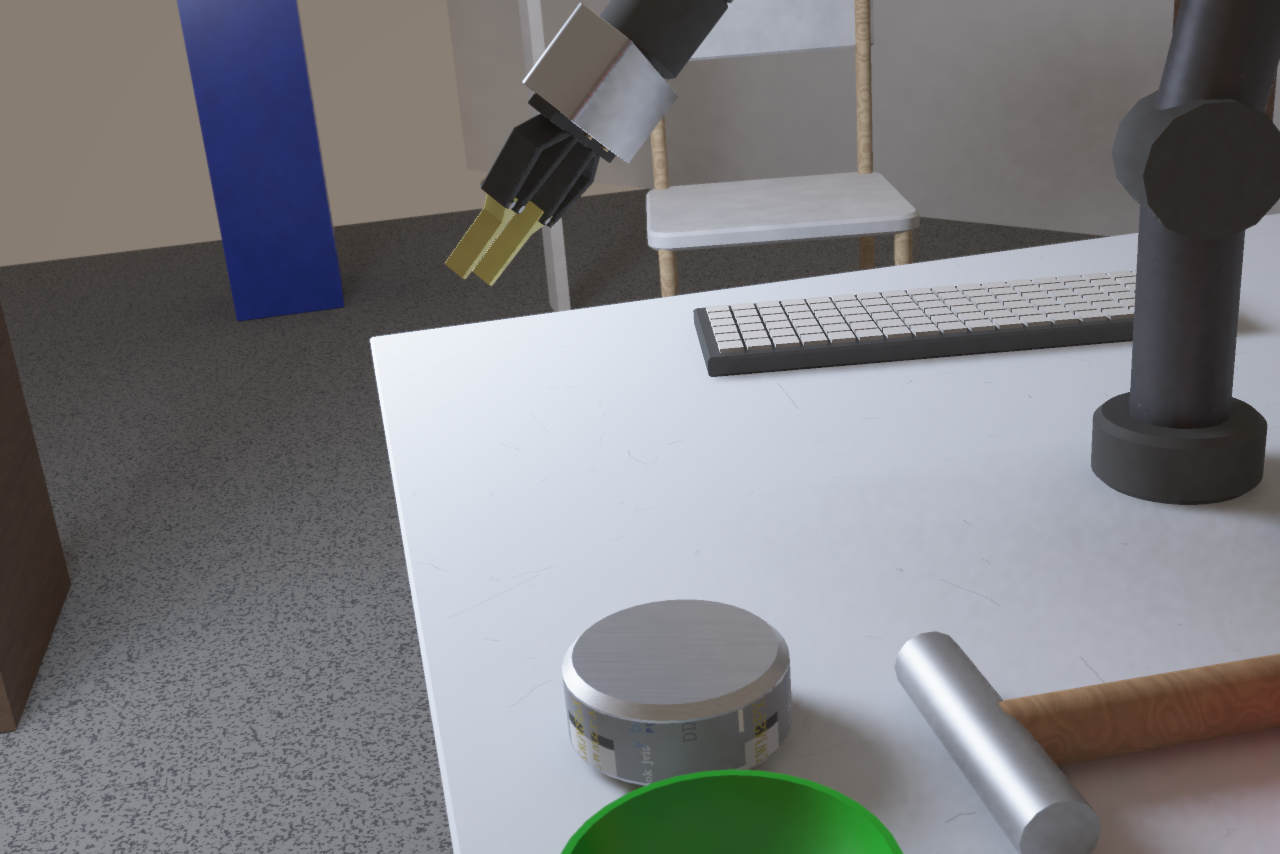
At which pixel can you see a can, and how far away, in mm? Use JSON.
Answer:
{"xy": [677, 691], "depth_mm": 471}

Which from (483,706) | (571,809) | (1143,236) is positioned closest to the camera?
(571,809)

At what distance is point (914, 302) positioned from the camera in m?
0.976

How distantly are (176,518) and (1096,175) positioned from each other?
2673 millimetres

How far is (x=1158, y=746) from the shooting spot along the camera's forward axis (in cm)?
46.9

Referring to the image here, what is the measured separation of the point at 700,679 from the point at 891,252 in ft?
11.374

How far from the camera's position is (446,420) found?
2.835 ft

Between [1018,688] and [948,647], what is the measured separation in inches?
1.61

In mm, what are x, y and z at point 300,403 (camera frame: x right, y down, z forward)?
(-746, -52, 2946)

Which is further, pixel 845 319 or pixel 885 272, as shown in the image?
pixel 885 272

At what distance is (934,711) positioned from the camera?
47.8 centimetres

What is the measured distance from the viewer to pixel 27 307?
4014mm

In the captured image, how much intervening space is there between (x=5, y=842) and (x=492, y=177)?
1.242m

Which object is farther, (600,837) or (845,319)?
(845,319)

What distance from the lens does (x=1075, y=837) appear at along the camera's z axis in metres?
0.416

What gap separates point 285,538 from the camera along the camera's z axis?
2.266 metres

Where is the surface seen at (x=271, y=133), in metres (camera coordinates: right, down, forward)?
(-0.967, -0.770, 3.519)

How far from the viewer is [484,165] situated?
5.718 m
